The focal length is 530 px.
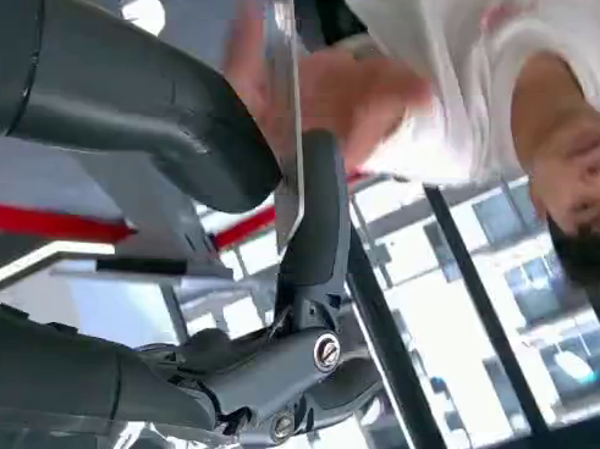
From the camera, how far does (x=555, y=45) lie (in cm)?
91.6

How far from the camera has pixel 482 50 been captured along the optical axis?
36.13 inches

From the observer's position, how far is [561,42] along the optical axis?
915mm

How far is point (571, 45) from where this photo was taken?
0.917m

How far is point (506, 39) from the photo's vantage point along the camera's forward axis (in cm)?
91.2

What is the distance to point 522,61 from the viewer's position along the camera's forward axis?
921 millimetres

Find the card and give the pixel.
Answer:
[285, 89]

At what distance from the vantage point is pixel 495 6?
90.7 centimetres

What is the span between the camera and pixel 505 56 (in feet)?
3.022
